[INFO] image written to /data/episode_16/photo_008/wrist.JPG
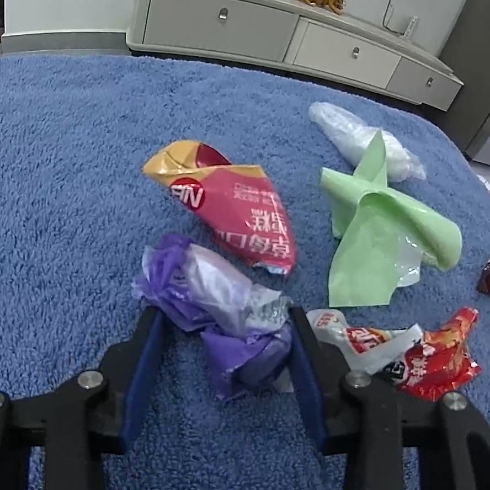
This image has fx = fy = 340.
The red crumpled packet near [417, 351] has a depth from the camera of 4.6 inches.
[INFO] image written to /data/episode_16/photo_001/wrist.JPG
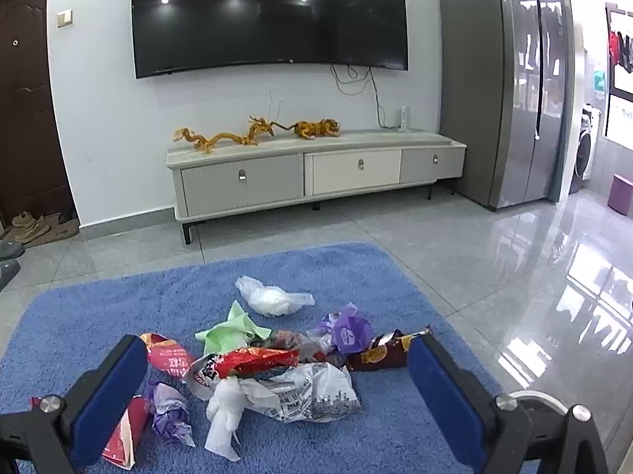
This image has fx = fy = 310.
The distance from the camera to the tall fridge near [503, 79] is 51.5 inches.
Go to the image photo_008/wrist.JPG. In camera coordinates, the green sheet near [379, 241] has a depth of 6.0 inches.
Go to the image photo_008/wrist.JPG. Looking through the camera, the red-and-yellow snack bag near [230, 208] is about 5.3 inches away.
